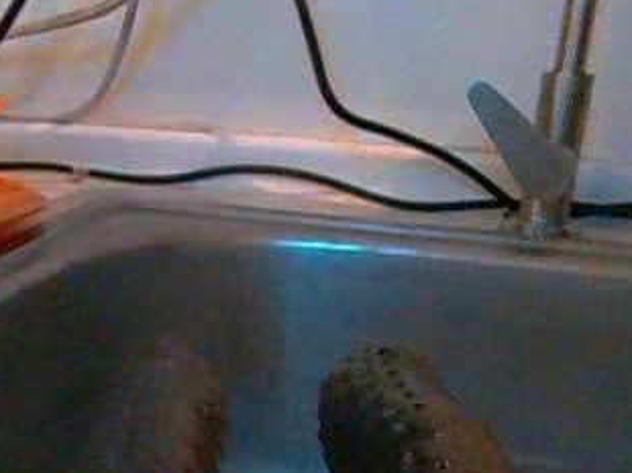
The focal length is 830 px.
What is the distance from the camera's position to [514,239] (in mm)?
463

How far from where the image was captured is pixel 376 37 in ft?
1.712

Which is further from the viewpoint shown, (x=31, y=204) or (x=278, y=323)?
(x=278, y=323)

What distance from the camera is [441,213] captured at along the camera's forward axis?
52.0 cm

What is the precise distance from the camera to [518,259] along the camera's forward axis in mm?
450

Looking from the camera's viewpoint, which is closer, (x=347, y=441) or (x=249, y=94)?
(x=347, y=441)

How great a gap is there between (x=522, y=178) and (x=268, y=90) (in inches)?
7.10

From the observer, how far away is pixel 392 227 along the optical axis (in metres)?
0.475

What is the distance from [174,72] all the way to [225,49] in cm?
3.8

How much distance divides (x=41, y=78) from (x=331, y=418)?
0.516m

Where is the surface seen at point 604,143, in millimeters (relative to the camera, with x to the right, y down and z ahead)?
(173, -55, 527)

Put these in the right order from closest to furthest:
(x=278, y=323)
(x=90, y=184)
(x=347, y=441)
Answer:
(x=347, y=441)
(x=278, y=323)
(x=90, y=184)

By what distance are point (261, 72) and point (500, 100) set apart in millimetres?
167

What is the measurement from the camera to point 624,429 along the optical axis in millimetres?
452

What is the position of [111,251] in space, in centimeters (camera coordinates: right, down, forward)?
(-10.7, 0.8, 41.8)

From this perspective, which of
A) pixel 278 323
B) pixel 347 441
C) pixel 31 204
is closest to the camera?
pixel 347 441

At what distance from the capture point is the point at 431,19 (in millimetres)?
514

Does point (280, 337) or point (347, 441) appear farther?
point (280, 337)

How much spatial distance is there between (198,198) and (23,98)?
0.163 m

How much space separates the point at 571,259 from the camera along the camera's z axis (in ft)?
1.470

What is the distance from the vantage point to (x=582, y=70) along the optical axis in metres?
0.463

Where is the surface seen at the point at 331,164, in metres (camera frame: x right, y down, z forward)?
(0.008, -0.045, 0.535)
